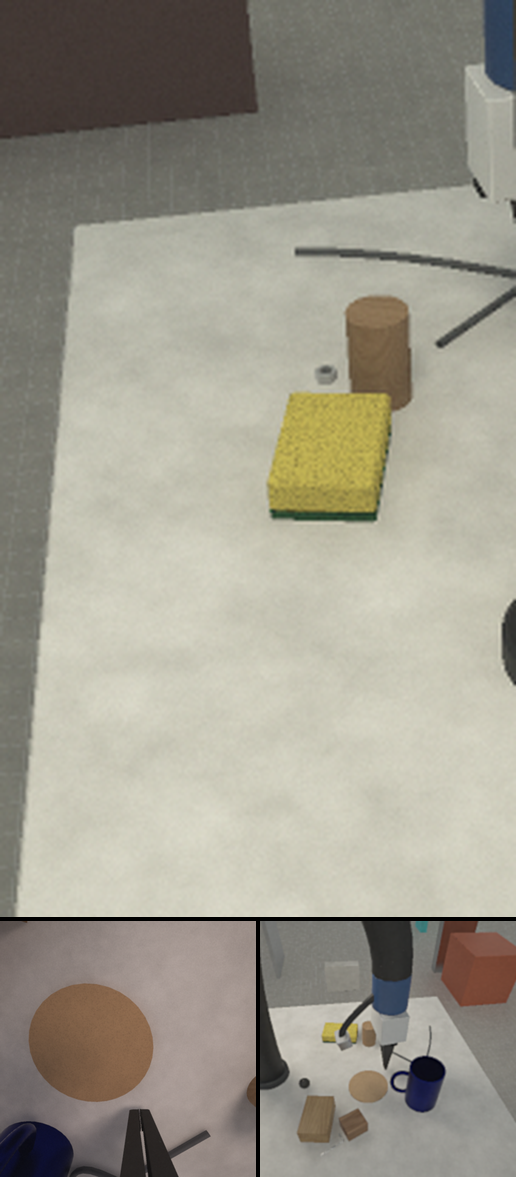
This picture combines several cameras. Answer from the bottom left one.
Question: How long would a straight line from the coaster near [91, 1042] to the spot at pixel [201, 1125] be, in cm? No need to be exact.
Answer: 13

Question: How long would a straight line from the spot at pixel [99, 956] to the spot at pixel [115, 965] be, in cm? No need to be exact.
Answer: 1

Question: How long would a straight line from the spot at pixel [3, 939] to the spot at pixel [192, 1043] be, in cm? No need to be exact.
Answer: 15

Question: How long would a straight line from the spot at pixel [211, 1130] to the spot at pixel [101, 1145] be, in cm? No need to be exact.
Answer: 11

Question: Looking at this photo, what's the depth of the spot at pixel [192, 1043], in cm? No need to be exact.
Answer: 13

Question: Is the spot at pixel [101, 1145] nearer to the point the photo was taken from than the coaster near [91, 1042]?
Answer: No.

